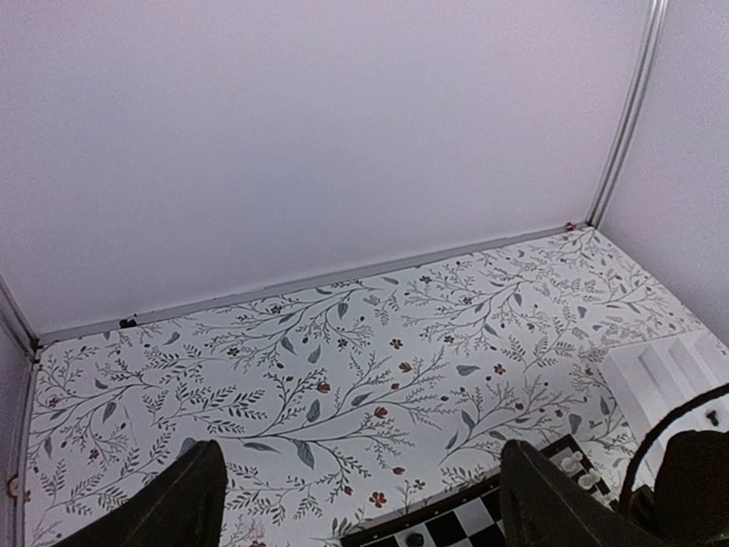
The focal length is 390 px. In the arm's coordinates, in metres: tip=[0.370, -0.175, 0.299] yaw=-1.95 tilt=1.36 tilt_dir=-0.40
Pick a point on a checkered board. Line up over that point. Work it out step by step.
Checkered board: pixel (467, 519)
Spot straight below the gripper: below the picture
Offset right in the picture ~ 0.123 m
Offset up in the picture ~ 0.058 m
Picture right, in the arm's axes = (cos(yaw), sin(yaw)) = (cos(-1.95), sin(-1.95)) = (-0.370, -0.929)
Picture up, in the arm's axes = (-sin(yaw), cos(yaw)) = (0.929, -0.370)
Move = offset right * picture right + offset up * picture up = 0.123 * (-0.370, -0.929) + 0.058 * (0.929, -0.370) = (0.008, -0.136) m
Goal = tip + move = (0.370, -0.175) + (0.008, -0.136) = (0.378, -0.311) m
Length of the move = sqrt(0.008**2 + (-0.136)**2) = 0.136 m
Lined up to begin with (within 0.02 m)? 0.136 >= 0.02, so no
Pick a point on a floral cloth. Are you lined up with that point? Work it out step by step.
Floral cloth: pixel (360, 398)
Spot straight below the gripper: below the picture
Offset right in the picture ~ 0.021 m
Offset up in the picture ~ 0.212 m
Picture right, in the arm's axes = (cos(yaw), sin(yaw)) = (cos(-1.95), sin(-1.95)) = (-0.370, -0.929)
Picture up, in the arm's axes = (-sin(yaw), cos(yaw)) = (0.929, -0.370)
Move = offset right * picture right + offset up * picture up = 0.021 * (-0.370, -0.929) + 0.212 * (0.929, -0.370) = (0.189, -0.098) m
Goal = tip + move = (0.370, -0.175) + (0.189, -0.098) = (0.559, -0.273) m
Length of the move = sqrt(0.189**2 + (-0.098)**2) = 0.213 m
Lined up (within 0.02 m)? 0.213 >= 0.02, so no
